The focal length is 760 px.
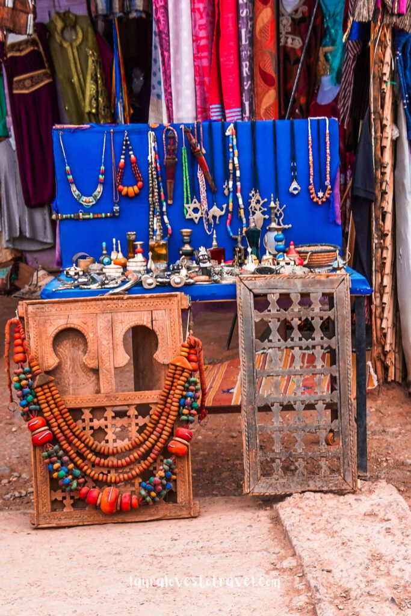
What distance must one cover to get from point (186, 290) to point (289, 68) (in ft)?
9.51

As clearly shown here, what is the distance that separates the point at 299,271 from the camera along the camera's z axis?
4.04 m

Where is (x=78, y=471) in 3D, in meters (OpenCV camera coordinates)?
(-0.64, 0.83, 3.86)

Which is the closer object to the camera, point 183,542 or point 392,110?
point 183,542

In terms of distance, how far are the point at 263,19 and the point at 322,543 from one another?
384cm

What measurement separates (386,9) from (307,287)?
237 cm

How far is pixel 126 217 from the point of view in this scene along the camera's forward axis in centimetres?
475

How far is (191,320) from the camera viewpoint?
13.1ft

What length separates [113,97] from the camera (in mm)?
6828

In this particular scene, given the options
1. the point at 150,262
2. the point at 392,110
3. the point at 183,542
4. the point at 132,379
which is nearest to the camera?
the point at 183,542

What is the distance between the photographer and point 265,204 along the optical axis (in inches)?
188

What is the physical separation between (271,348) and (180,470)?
2.58 feet

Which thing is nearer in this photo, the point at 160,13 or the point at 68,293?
the point at 68,293

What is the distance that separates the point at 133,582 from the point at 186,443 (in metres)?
0.88

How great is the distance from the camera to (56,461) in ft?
12.6

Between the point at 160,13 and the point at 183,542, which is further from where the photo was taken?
the point at 160,13

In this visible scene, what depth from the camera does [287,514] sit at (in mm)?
3645

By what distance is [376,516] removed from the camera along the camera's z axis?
365cm

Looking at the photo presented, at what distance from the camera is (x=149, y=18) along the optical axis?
6.49m

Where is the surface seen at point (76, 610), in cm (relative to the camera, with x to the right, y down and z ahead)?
(-49, 115, 289)

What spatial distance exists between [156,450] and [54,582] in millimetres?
903

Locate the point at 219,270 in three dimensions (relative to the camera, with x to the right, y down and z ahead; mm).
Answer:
(77, -210, 4250)

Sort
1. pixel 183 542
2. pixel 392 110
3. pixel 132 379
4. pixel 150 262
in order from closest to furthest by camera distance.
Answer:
pixel 183 542 < pixel 150 262 < pixel 392 110 < pixel 132 379
